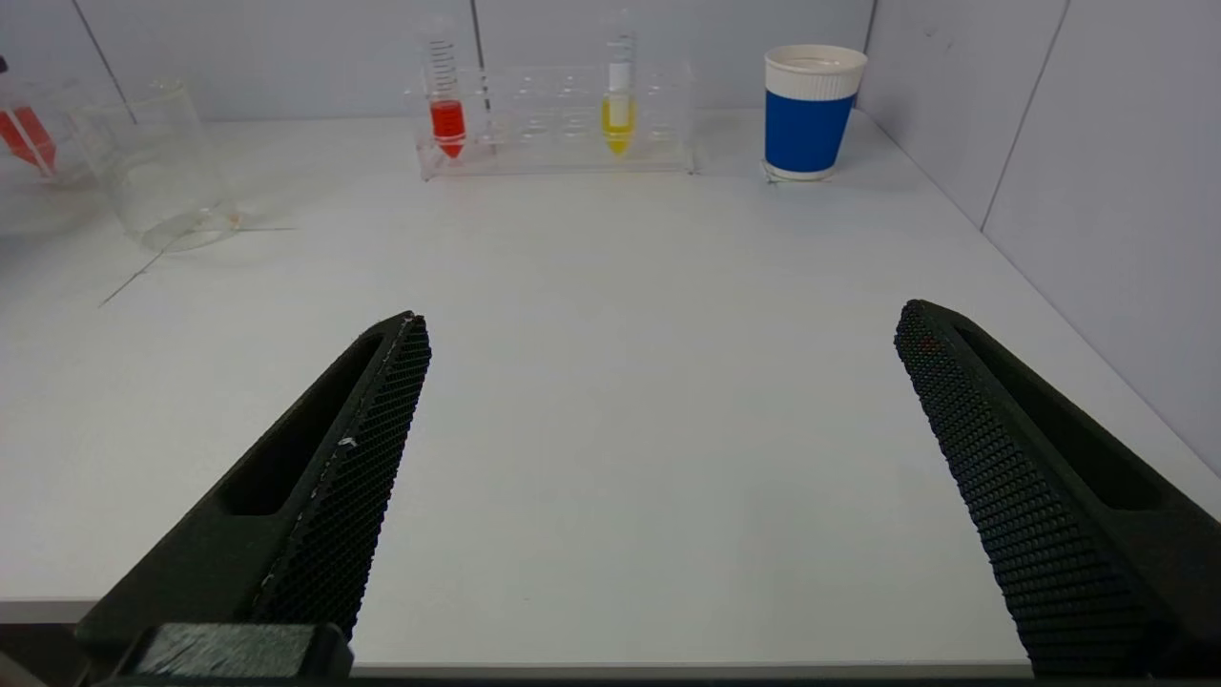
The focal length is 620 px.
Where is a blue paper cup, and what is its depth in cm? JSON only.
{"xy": [816, 72], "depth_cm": 45.4}
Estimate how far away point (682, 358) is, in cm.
34.0
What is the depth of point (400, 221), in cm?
47.5
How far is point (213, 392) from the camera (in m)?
0.327
